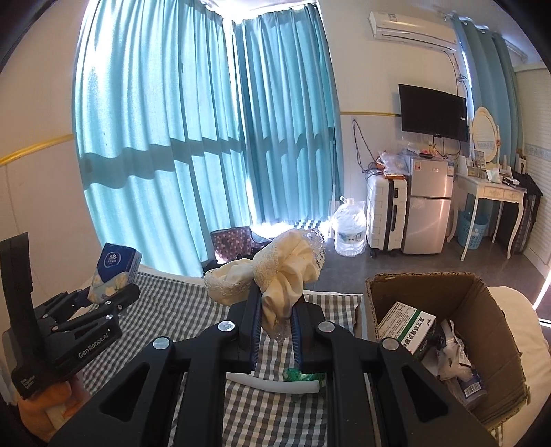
Going by the picture alone, is the box seen at (x=406, y=323) up or down from the white bottle? Choose one.
A: up
B: down

B

Up or down: where is the white tube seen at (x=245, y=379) in the image relative to the white bottle?
A: down
B: up

A

With the white tube as reference, choose right or left: where is the white bottle in the image?
A: left
B: right

B

